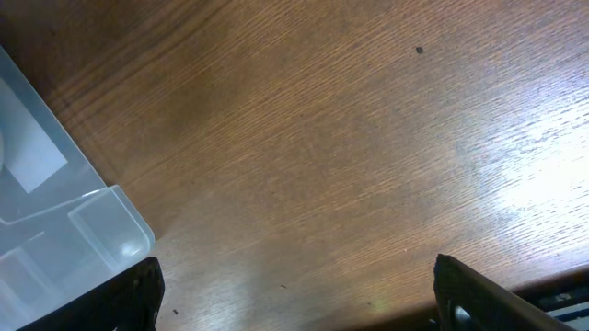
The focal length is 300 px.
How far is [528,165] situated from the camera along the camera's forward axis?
0.710 feet

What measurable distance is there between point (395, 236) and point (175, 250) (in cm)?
21.2

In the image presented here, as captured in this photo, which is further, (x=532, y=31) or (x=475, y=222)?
(x=475, y=222)

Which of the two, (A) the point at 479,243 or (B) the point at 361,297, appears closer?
(A) the point at 479,243

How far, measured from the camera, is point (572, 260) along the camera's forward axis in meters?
0.232

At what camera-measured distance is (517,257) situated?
239 millimetres

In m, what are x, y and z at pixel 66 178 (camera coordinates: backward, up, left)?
(-0.293, -0.014, 0.223)

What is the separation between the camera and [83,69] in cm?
25.7

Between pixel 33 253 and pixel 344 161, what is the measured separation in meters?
0.366

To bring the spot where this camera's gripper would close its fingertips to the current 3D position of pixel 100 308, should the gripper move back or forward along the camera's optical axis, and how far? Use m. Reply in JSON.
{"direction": "back", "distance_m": 0.027}

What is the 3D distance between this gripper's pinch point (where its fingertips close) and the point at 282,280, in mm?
208

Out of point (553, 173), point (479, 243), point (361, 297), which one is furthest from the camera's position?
point (361, 297)

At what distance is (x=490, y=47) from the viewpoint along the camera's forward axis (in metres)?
0.199

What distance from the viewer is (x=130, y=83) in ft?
0.829

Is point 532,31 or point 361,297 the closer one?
point 532,31

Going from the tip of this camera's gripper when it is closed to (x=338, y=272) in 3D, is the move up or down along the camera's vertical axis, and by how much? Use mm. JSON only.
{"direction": "down", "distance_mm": 64}

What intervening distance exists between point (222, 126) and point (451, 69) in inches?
7.01

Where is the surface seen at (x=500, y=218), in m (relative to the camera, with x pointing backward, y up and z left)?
(-0.232, -0.042, -0.163)

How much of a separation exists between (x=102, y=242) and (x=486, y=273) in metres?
0.366

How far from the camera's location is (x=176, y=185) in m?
0.276

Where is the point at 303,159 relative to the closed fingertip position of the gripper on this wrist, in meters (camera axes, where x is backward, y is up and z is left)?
(-0.151, 0.039, -0.010)

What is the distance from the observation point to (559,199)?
0.722 feet

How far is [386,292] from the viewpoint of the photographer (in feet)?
0.888

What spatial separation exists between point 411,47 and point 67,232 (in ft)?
1.229

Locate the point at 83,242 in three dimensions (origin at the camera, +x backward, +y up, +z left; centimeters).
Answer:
(-31.6, -8.3, 22.3)

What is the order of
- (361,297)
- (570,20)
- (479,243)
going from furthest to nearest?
(361,297) → (479,243) → (570,20)

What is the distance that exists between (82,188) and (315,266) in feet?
0.788
